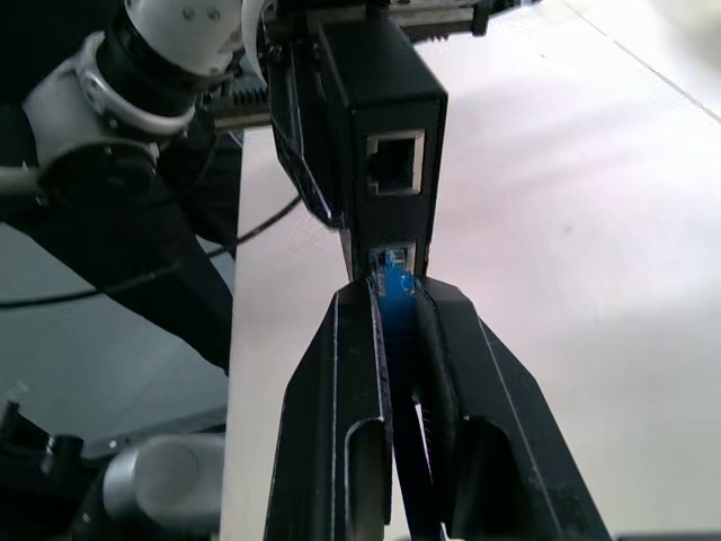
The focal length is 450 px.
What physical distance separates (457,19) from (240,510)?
0.27m

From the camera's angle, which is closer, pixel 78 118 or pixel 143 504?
pixel 78 118

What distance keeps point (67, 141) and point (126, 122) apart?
36 mm

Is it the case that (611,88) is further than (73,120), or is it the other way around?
(611,88)

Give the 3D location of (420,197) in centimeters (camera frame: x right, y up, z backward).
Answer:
(1.4, 1.5, -9.4)

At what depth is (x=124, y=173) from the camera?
0.26m

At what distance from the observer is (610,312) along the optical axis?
24.7 centimetres

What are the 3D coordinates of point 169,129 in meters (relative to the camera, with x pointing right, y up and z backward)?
(-0.102, 0.078, -0.245)

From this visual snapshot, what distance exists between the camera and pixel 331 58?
3.69 inches

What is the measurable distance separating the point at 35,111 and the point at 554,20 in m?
0.48

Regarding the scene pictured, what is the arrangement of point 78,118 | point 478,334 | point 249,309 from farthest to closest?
1. point 249,309
2. point 78,118
3. point 478,334

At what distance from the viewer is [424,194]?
9.4 cm

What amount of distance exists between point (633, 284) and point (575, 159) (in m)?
0.12

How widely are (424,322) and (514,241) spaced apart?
24.2 centimetres

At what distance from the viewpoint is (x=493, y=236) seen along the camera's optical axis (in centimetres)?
30.7

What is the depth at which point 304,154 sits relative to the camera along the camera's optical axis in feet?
0.35

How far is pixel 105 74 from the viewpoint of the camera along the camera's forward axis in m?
0.22

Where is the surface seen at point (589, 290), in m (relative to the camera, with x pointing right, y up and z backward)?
(0.138, -0.012, -0.260)

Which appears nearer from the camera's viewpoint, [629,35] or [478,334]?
[478,334]

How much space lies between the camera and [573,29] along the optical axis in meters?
0.44

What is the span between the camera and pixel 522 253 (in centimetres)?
29.2

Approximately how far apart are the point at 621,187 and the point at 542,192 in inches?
1.96

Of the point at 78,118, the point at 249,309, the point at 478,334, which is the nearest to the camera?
the point at 478,334
